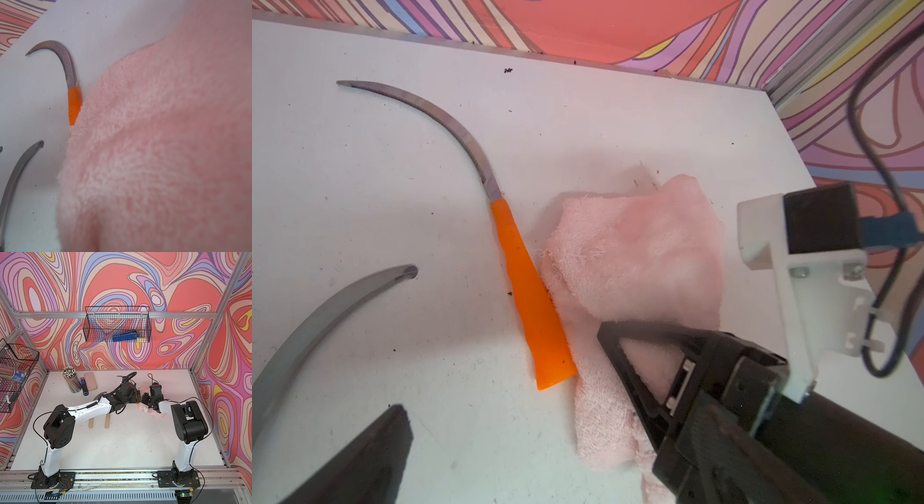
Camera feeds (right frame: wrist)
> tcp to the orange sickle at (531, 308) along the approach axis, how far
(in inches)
4.8 in
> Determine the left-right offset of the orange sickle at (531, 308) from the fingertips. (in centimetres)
left by 1.3 cm
